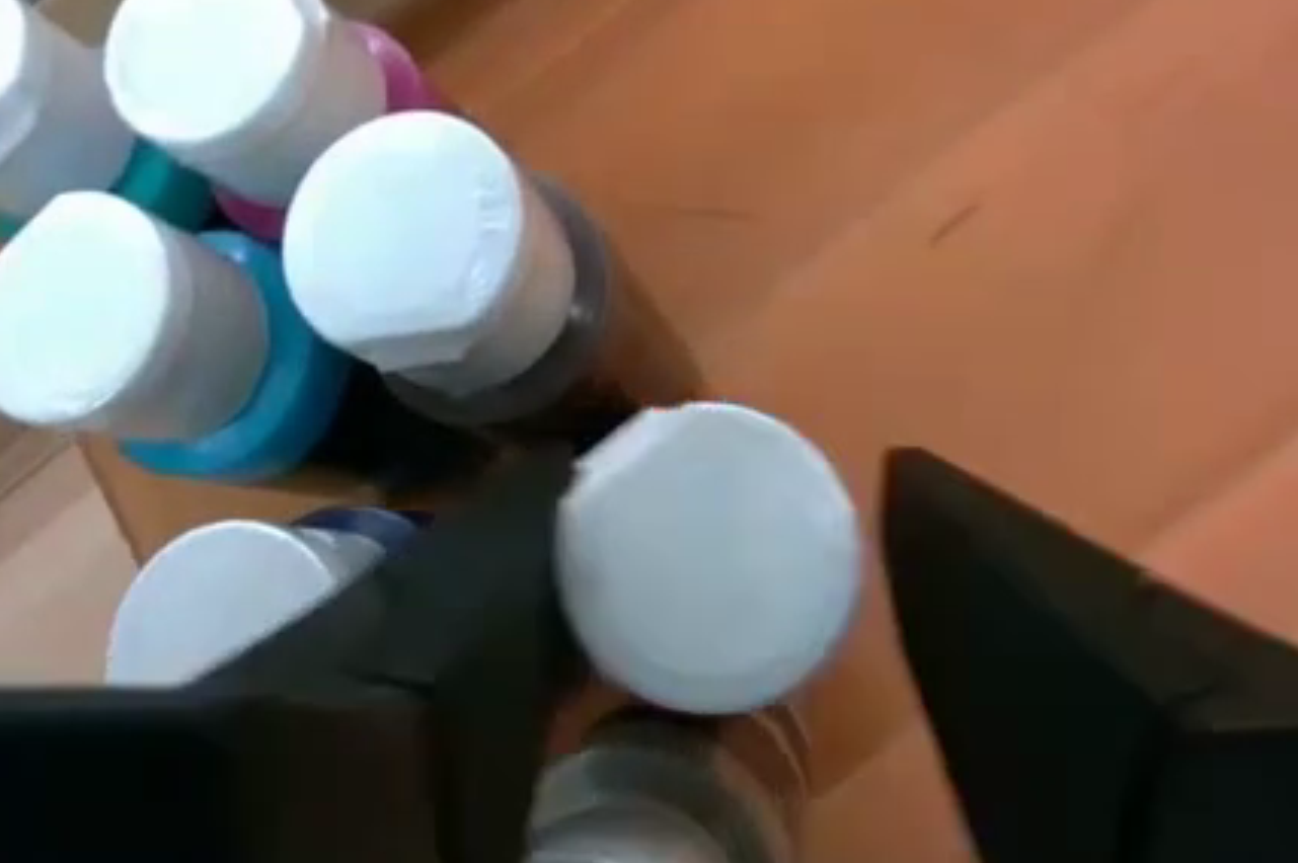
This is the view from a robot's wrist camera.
If this photo were flipped top-to-bottom, would the white cap located at <706, 536> be to the right or left of the tall pink paint bottle located at <247, 74>?

Right.

If the photo is trimmed a little at a time from the bottom, which of the tall pink paint bottle located at <247, 74> or the white cap located at <706, 536> gets cut off first?

The white cap.

Taking x as the pixel column, increasing rightward, which object would argmin over x return: the tall pink paint bottle located at <247, 74> or the white cap located at <706, 536>?

The tall pink paint bottle.

